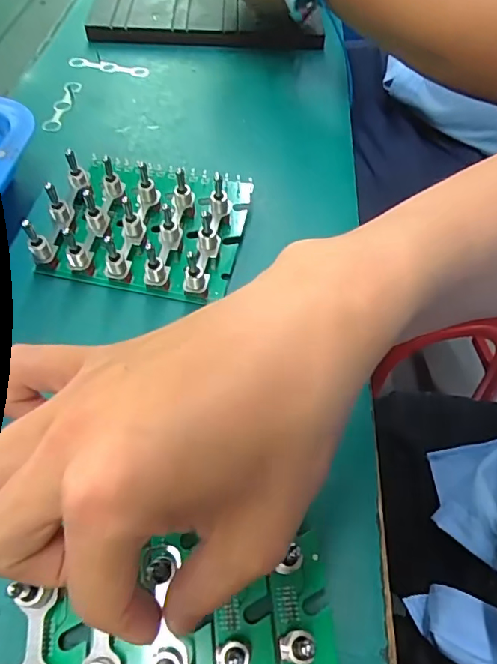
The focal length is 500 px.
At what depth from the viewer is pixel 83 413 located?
5.86 inches

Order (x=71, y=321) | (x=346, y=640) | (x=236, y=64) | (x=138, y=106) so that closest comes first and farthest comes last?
(x=346, y=640), (x=71, y=321), (x=138, y=106), (x=236, y=64)

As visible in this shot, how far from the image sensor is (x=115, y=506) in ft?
0.425

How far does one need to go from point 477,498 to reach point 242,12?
1.613 ft

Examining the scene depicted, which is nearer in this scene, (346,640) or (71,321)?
(346,640)

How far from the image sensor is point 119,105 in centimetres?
46.0

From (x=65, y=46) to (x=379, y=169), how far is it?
0.368 meters

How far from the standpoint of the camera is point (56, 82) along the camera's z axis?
480mm

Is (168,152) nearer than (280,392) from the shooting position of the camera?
No

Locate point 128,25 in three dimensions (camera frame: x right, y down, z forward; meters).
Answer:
(-0.126, -0.322, 0.521)

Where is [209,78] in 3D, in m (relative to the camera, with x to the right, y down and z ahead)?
(-0.038, -0.250, 0.490)

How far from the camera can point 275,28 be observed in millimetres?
509

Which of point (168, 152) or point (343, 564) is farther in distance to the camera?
point (168, 152)

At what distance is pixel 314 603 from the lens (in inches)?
8.53

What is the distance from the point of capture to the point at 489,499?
35.8cm

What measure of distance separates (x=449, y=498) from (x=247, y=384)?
31.6 centimetres

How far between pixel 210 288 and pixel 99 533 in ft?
0.688

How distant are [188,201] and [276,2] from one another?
27.8 centimetres

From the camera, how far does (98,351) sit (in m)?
0.183

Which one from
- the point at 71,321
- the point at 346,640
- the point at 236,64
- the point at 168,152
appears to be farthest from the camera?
the point at 236,64

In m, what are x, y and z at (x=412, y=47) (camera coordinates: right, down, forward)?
(0.127, -0.219, 0.383)

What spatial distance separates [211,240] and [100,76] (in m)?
0.283

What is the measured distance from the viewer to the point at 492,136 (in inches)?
21.47
